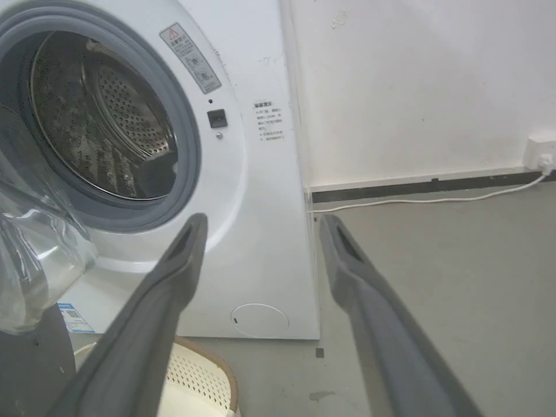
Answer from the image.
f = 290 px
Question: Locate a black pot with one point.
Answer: I don't see the black pot anywhere in the frame.

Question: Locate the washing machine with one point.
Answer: (263, 243)

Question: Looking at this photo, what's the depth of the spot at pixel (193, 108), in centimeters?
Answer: Maybe 34.7 centimetres.

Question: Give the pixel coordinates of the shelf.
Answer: I'd need a view that shows the shelf, and this one doesn't.

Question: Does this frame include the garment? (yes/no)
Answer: No.

